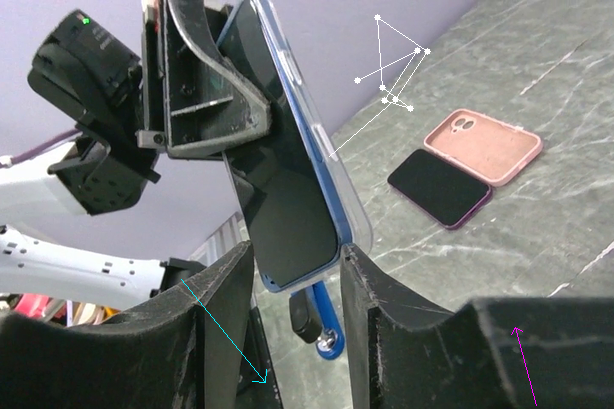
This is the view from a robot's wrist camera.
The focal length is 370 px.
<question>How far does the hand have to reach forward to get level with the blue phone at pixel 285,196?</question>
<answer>3.6 cm ahead.</answer>
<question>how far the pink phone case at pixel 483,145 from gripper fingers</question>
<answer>roughly 40.5 cm</answer>
